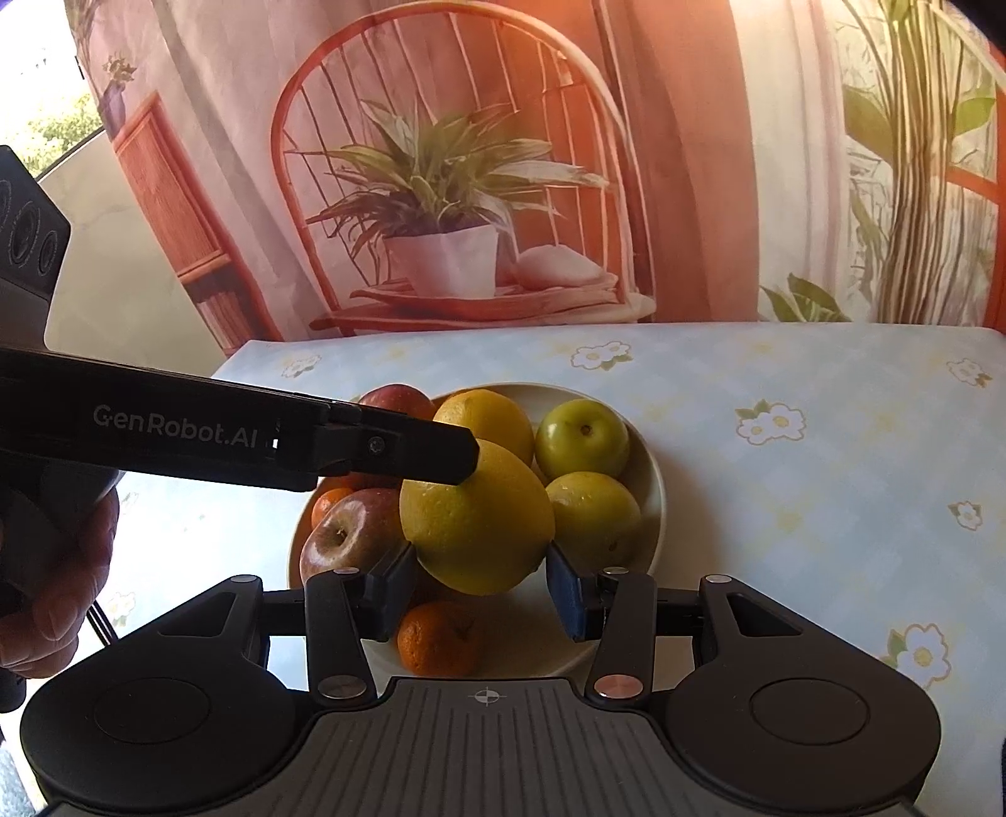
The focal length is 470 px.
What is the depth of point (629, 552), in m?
0.189
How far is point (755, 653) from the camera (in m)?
0.058
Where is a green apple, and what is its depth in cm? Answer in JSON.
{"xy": [581, 435], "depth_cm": 21.9}
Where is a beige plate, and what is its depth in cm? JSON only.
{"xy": [525, 636], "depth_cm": 19.3}
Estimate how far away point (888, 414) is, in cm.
21.4
